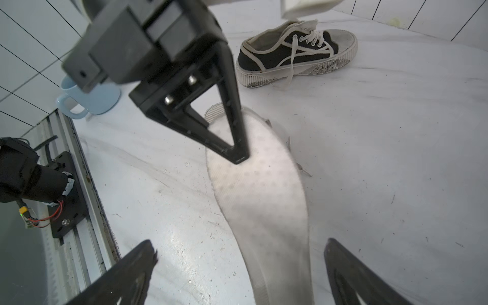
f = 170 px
Query: Gripper-frame vertical error to the shoe at (303,52)? Report lengths in m. Round it.
Result: 0.10 up
Query: Is the shoe at (303,52) beyond where the jaws end up after a 0.21 metres advance along their pointing direction? Return a boolean.
Result: true
Query: My fingers vs the shoe at (303,52): how far apart, left to right? Report lengths in m. Round it.
Result: 0.12 right
